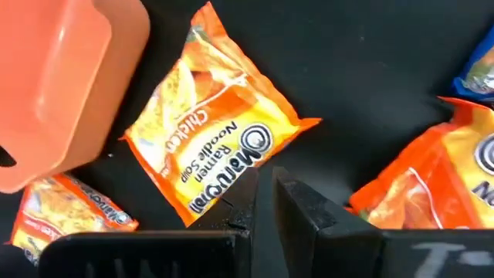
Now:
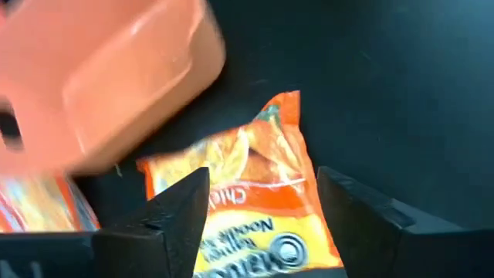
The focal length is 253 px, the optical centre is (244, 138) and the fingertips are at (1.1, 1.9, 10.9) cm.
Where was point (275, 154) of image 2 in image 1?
[213, 65]
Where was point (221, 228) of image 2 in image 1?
[199, 150]
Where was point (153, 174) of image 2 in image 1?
[131, 138]
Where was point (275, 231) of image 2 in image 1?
[238, 128]
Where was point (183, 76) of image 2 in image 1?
[107, 46]
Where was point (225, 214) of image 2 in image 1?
[197, 137]
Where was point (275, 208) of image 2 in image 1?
[232, 110]
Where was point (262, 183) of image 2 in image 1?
[213, 95]
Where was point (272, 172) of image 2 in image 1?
[216, 81]
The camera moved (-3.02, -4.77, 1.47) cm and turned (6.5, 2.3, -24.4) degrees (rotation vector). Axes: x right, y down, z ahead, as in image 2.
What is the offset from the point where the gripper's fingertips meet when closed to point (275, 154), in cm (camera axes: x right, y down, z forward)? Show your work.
Match in image 1: (213, 65)
Lens distortion: small
Corrected for the turn = (213, 65) rotated by (-6.5, -2.3, 24.4) degrees = (230, 86)
Shift in y = 86 - 154 = -68 px
Pixels from centre = 86 - 138 = -52 px
Depth = (focal length * move down - pixels from centre * move ahead) / shift = (253 * (-4.77) - (-52) * 1.47) / (-68) = (-1206.81 - (-76.44)) / (-68) = -1130.37 / (-68) = 16.6 cm
Right of the camera = (x - centre x) * depth / focal length = (275 - 244) * 16.6 / 253 = 2.0 cm
Down from the camera = (y - centre y) * depth / focal length = (154 - 138) * 16.6 / 253 = 1.0 cm
Offset = (right, down, depth) - fingertips = (2.0, 1.0, 16.6) - (1.1, 1.9, 10.9) = (0.9, -0.9, 5.7) cm
Would closing now pinch that exact spot? no
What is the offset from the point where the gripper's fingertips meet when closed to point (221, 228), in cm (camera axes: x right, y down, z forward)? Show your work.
Match in image 1: (199, 150)
Lens distortion: small
Corrected for the turn = (199, 150) rotated by (-6.5, -2.3, 24.4) degrees = (181, 156)
Shift in y = 156 - 228 = -72 px
Pixels from centre = 156 - 138 = 18 px
Depth = (focal length * move down - pixels from centre * move ahead) / shift = (253 * (-4.77) - 18 * 1.47) / (-72) = (-1206.81 - 26.46) / (-72) = -1233.27 / (-72) = 17.1 cm
Right of the camera = (x - centre x) * depth / focal length = (221 - 244) * 17.1 / 253 = -1.6 cm
Down from the camera = (y - centre y) * depth / focal length = (228 - 138) * 17.1 / 253 = 6.1 cm
Offset = (right, down, depth) - fingertips = (-1.6, 6.1, 17.1) - (1.1, 1.9, 10.9) = (-2.7, 4.2, 6.2) cm
Would closing now pinch that exact spot? no
